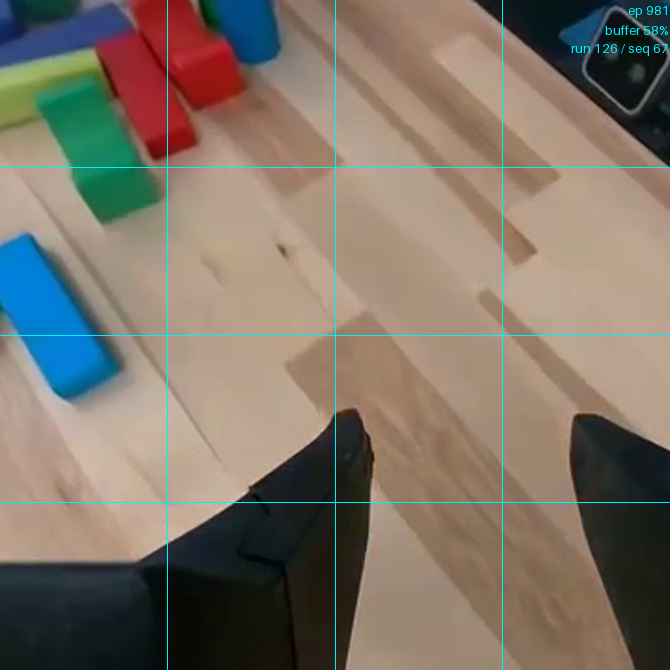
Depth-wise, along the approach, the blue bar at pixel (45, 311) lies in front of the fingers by 14.0 centimetres.
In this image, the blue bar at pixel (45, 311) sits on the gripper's left.
